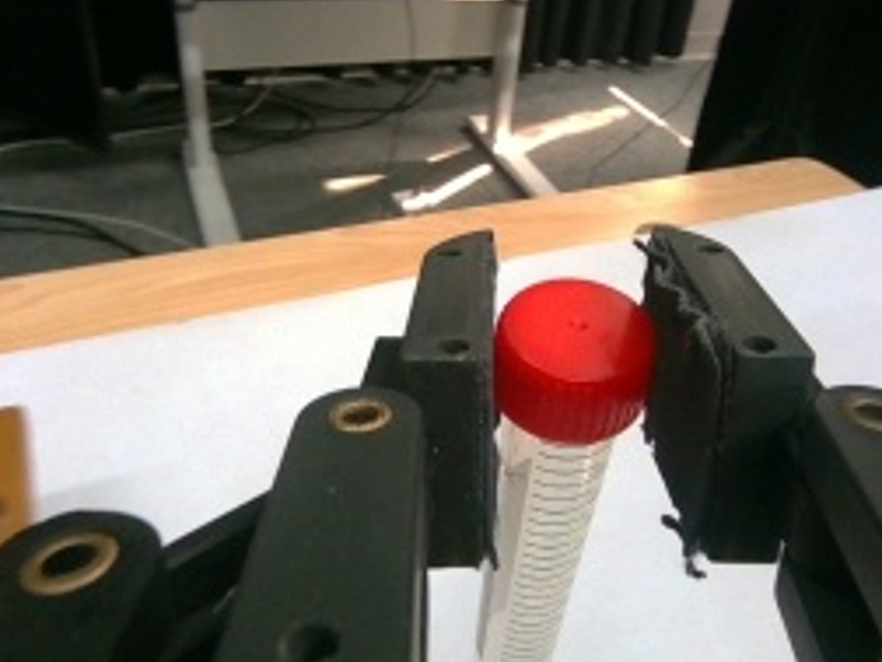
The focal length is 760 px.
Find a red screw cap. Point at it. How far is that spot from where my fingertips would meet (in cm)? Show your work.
Where the fingertips would meet: pixel (565, 321), depth ≈ 11.4 cm
Red screw cap: pixel (575, 331), depth ≈ 9.6 cm
Ahead = object depth − fingertip depth = 9.6 − 11.4 = -1.8 cm
Right of the fingertips ≈ 0.0 cm
Down from the fingertips ≈ 0.0 cm
Total distance = √(ahead² + right² + down²) = √((-1.8)² + 0.0² + 0.0²) = 1.8 cm
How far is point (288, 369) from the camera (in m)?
0.39
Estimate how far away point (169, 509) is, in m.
0.32
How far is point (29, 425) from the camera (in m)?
0.34
